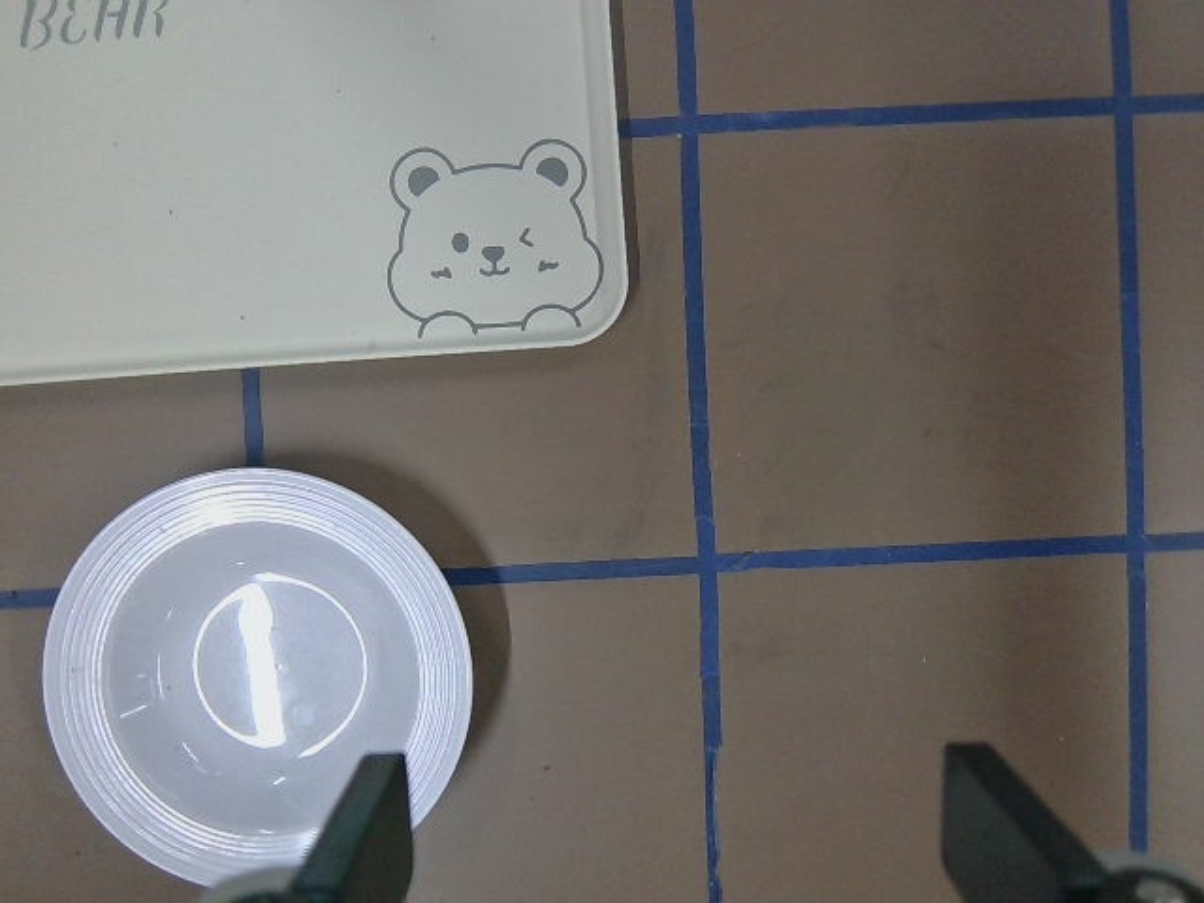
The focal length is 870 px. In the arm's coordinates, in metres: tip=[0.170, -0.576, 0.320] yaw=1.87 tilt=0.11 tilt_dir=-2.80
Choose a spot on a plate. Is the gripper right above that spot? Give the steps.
Plate: pixel (256, 631)
Where the gripper would land: (634, 568)
Error right in the picture ≈ -0.207 m
Error up in the picture ≈ -0.030 m
Picture right, in the arm's axes = (cos(yaw), sin(yaw)) = (cos(1.87), sin(1.87)) = (-0.295, 0.956)
Picture up, in the arm's axes = (-sin(yaw), cos(yaw)) = (-0.956, -0.295)
Move = error right × picture right + error up × picture up = -0.207 × (-0.295, 0.956) + (-0.030) × (-0.956, -0.295) = (0.090, -0.189) m
Goal = tip + move = (0.170, -0.576) + (0.090, -0.189) = (0.260, -0.765) m
Distance to move = √(0.090² + (-0.189)²) = 0.209 m
Lined up (within 0.02 m)? 0.209 ≥ 0.02, so no
